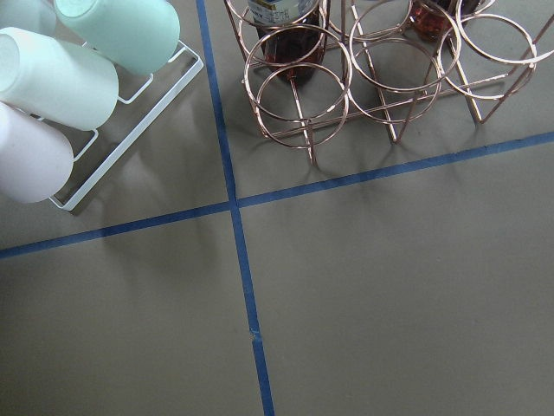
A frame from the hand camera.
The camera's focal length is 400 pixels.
Question: Is the spot at pixel x=10, y=114 further away from the camera than the spot at pixel x=403, y=340?
Answer: No

Question: Find the distance between the spot at pixel x=324, y=78 and the spot at pixel x=236, y=338. Tell me briefly.
Answer: Roughly 11.5 inches in a straight line.

Question: Estimate, in the real 3D scene, the distance from the spot at pixel x=88, y=110 to the spot at pixel x=249, y=217. Tell me briefly.
Answer: They're about 7.1 inches apart.

Question: Which one's nearer, the spot at pixel x=383, y=185 or the spot at pixel x=88, y=110? Tell me briefly.
Answer: That's the spot at pixel x=88, y=110.

Question: Depth to the spot at pixel x=249, y=217, please. Tell me briefly.
Answer: It's roughly 16.7 inches from the lens.

Question: Tell me the distance from the camera to the spot at pixel x=236, y=338. Tell me briefly.
Answer: Estimated at 15.7 inches.

Question: The spot at pixel x=324, y=78 — depth? Tell me briefly.
Answer: Roughly 17.5 inches.

